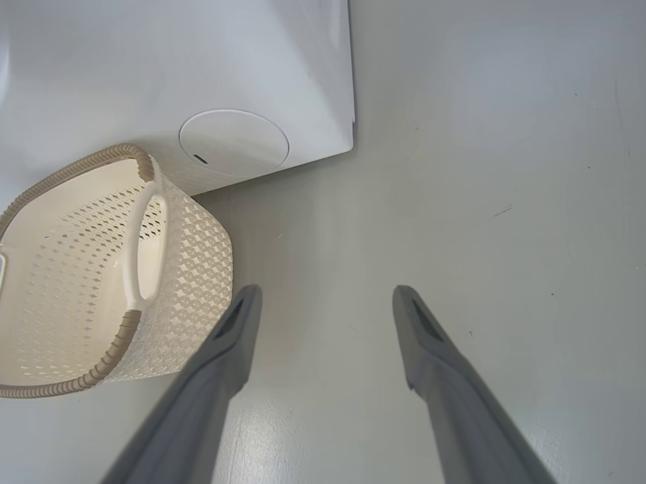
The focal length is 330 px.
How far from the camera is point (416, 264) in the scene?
297mm

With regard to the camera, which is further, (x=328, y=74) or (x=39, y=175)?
(x=39, y=175)

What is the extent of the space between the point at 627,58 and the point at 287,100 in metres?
0.30

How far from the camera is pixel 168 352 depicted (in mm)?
274

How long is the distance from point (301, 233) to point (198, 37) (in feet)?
0.66

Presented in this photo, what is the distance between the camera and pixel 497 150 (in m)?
0.30

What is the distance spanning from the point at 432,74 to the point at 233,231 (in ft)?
0.94

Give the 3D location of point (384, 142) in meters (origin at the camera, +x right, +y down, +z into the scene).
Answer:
(0.066, -0.107, 0.352)

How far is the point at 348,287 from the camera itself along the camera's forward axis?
0.32 m

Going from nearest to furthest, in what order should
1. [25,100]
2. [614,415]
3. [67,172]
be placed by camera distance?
[614,415], [25,100], [67,172]

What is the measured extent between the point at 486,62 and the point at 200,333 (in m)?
0.39

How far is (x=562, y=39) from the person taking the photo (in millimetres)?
312

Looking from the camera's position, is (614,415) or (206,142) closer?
(614,415)

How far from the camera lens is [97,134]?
0.29 meters

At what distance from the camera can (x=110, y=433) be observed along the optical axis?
37.5cm

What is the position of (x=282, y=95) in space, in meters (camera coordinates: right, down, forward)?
(-0.033, -0.120, 0.266)

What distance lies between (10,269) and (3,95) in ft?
0.76

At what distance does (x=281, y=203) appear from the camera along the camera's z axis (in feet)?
1.25

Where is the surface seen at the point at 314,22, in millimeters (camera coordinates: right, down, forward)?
(-7, -183, 268)

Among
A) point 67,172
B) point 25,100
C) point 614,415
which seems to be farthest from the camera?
point 67,172

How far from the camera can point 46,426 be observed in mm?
425

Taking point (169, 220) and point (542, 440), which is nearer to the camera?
point (542, 440)

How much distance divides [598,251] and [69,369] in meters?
0.55
